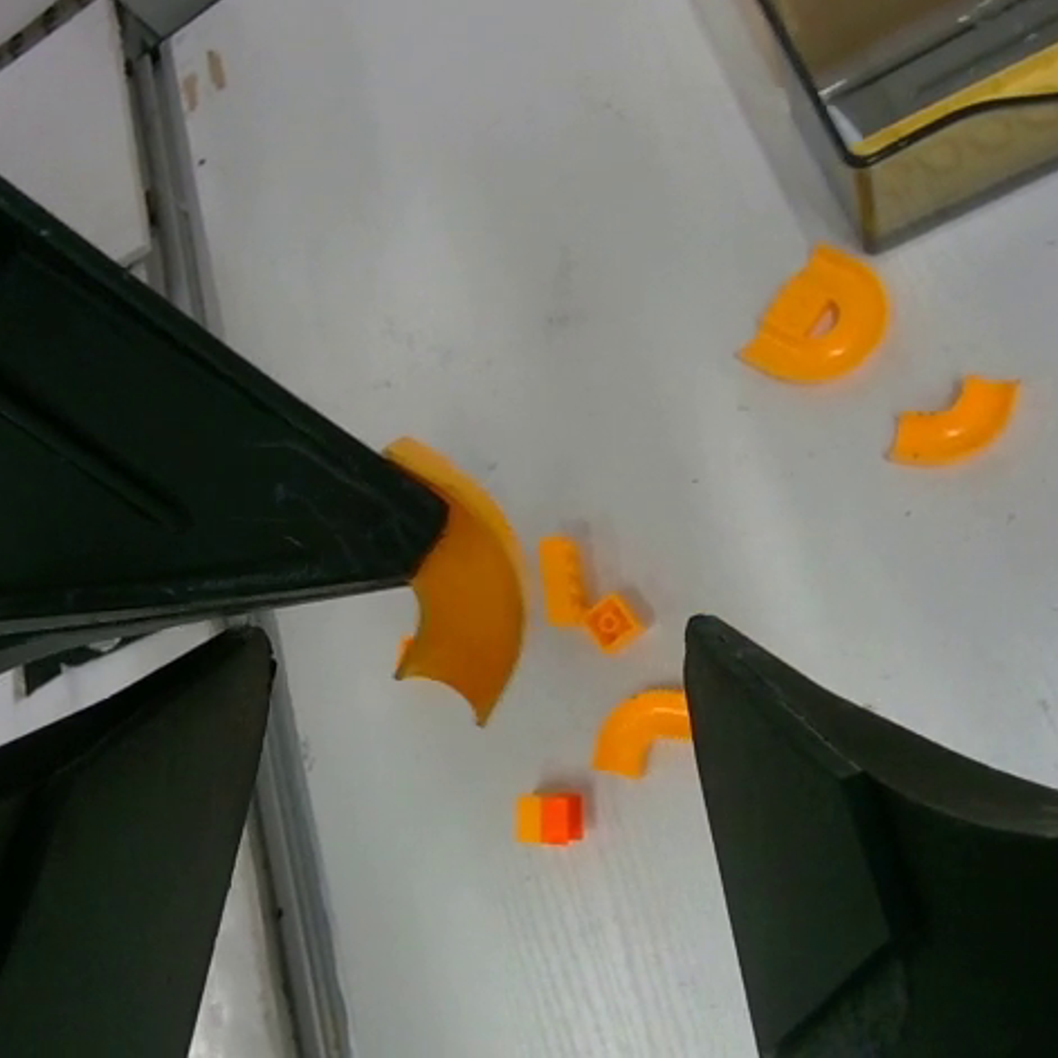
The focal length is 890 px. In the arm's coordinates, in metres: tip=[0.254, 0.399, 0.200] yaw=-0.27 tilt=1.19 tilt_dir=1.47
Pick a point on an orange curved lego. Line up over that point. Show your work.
Orange curved lego: pixel (935, 439)
Going straight down, the gripper lands at: (476, 640)
Gap right in the image ≈ 0.087 m
Gap up in the image ≈ 0.082 m
Image right, in the arm's axes = (cos(yaw), sin(yaw)) = (cos(-0.27), sin(-0.27)) = (0.964, -0.267)
Image up, in the arm's axes = (-sin(yaw), cos(yaw)) = (0.267, 0.964)
Move = gap right × image right + gap up × image up = 0.087 × (0.964, -0.267) + 0.082 × (0.267, 0.964) = (0.106, 0.056) m
Goal = tip + move = (0.254, 0.399) + (0.106, 0.056) = (0.360, 0.455) m
Distance to move = √(0.106² + 0.056²) = 0.120 m
Lined up to begin with (within 0.02 m)? 0.120 ≥ 0.02, so no
